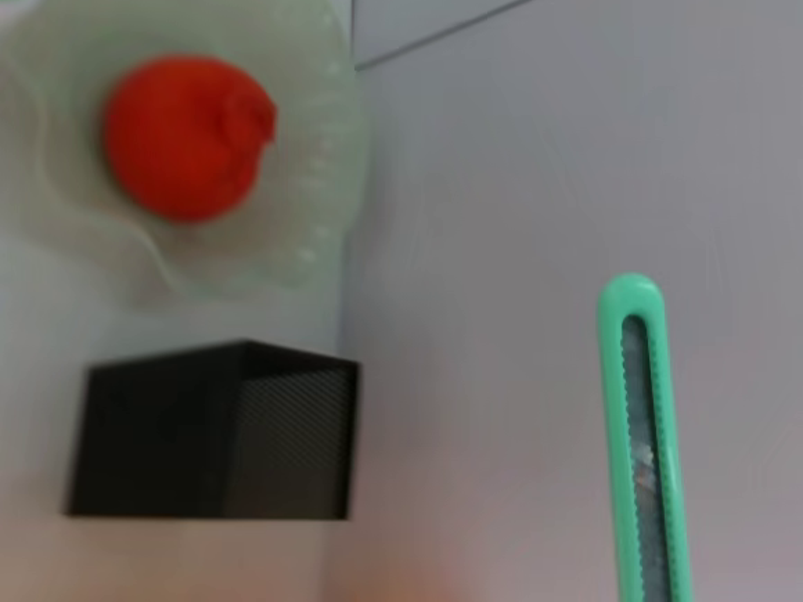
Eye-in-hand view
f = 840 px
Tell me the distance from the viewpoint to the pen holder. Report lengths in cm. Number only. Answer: 32.9
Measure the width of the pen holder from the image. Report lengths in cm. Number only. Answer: 6.7
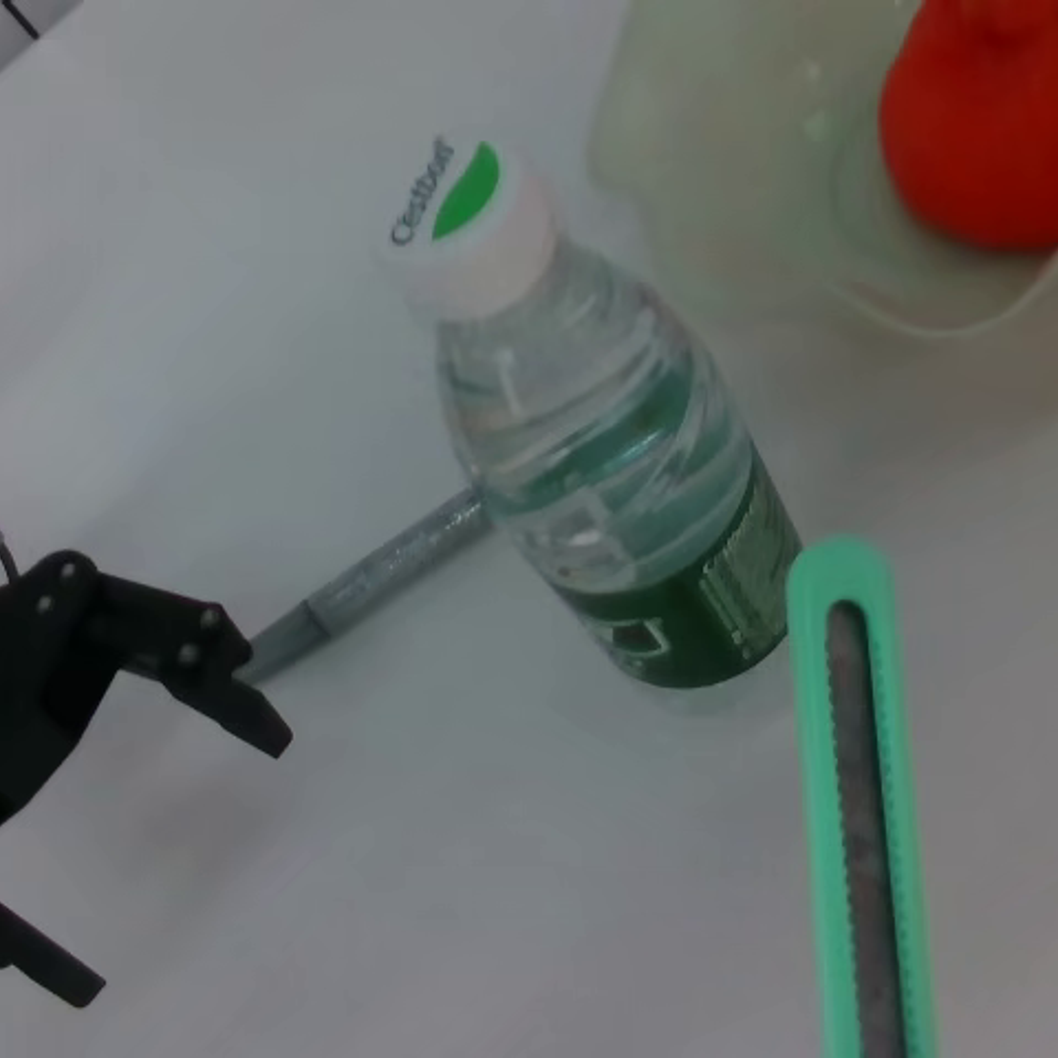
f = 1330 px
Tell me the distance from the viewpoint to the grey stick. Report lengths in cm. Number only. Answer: 42.0
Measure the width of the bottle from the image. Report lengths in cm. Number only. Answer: 5.6
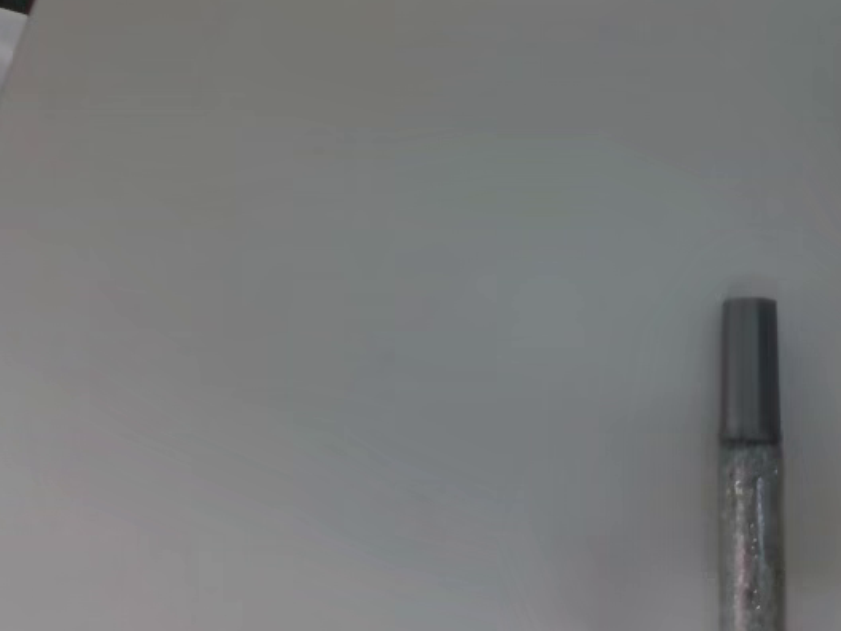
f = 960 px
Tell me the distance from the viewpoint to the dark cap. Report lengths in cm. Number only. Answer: 22.2
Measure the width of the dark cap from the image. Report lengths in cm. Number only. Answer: 1.3
